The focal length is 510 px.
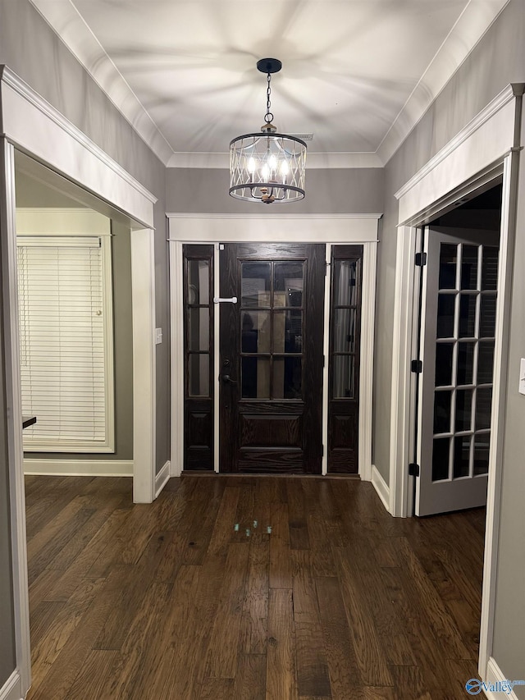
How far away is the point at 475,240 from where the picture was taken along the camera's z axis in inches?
136

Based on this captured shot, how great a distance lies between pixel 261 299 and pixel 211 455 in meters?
1.43

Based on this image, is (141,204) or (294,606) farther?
(141,204)

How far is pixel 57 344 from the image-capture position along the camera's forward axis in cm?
437

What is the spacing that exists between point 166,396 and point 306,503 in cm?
146

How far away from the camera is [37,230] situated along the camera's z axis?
425 centimetres

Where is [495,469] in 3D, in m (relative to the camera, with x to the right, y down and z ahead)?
(0.88, 0.45, 1.94)

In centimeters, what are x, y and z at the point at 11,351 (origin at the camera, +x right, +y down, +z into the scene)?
(-89, 1, 183)

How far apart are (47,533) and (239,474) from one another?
1.67 m

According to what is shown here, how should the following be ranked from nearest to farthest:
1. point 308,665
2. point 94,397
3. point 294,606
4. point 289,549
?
1. point 308,665
2. point 294,606
3. point 289,549
4. point 94,397

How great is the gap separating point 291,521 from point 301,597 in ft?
3.05

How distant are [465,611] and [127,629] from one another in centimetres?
160

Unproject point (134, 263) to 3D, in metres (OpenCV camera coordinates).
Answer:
(-0.94, -0.64, 3.76)

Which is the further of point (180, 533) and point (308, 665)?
point (180, 533)

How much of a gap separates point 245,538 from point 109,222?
8.85 feet

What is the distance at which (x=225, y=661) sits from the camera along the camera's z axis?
212 cm

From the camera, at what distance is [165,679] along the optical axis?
202cm

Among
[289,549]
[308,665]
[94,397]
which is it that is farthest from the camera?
[94,397]

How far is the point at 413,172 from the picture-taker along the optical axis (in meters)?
3.23

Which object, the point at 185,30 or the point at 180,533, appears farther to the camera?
the point at 180,533

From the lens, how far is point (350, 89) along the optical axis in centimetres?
289

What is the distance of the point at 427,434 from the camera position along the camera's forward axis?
3.47 meters

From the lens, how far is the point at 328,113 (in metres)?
3.28
